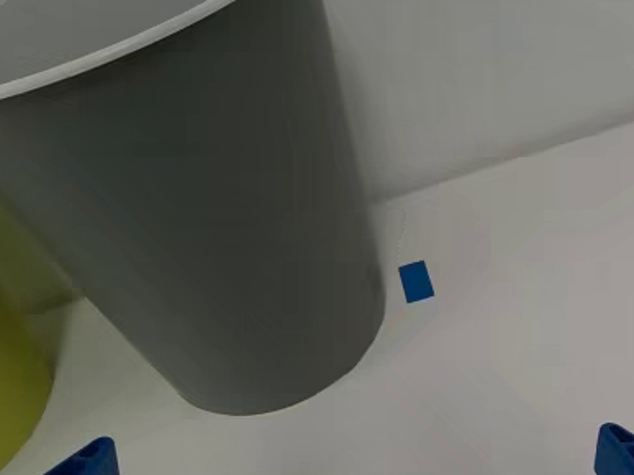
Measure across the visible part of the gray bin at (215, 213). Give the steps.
Physical size ~ 16.5 cm
Edges: (10, 207), (351, 141)
Size in pixels = sqrt((351 - 10)**2 + (207 - 141)**2) = 347 px
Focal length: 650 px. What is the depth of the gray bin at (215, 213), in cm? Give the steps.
Distance from the camera = focal length * physical size / size in pixels = 650 * 16.5 / 347 = 30.9 cm
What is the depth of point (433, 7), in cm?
43.2
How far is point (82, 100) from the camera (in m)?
0.23
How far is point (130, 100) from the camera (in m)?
0.24
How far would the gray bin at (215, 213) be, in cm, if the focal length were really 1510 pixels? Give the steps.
Distance from the camera = focal length * physical size / size in pixels = 1510 * 16.5 / 347 = 71.8 cm
